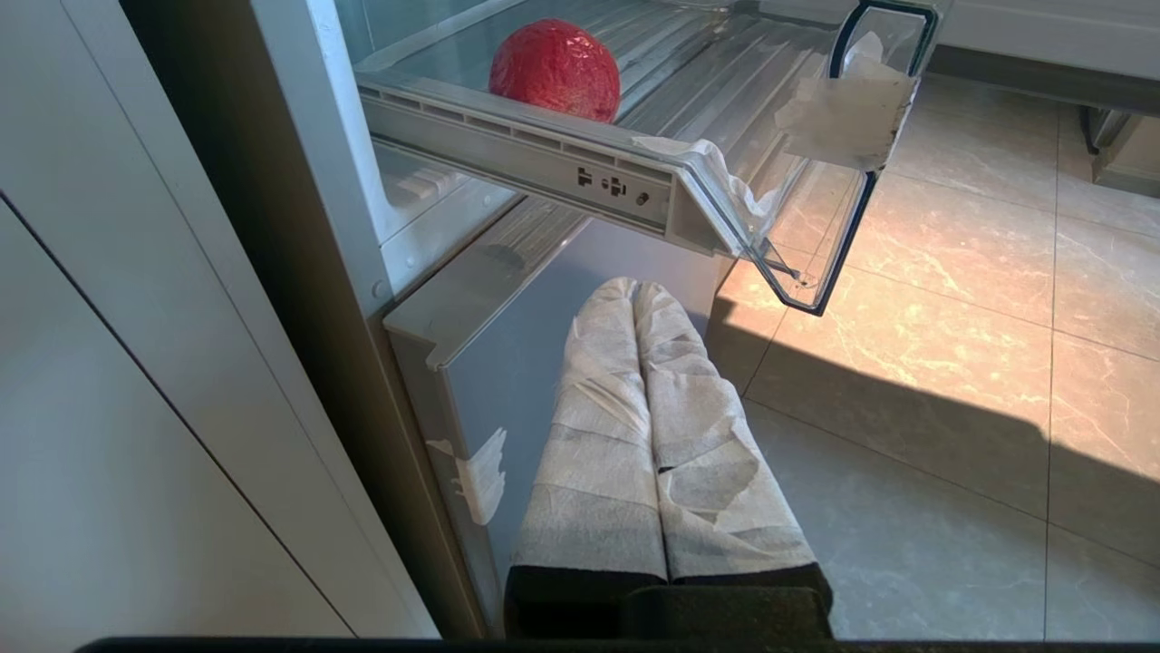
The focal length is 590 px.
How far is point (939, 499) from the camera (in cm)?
117.9
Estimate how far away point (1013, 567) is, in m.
1.083
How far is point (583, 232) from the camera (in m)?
0.417
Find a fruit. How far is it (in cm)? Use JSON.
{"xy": [555, 69], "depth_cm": 31.6}
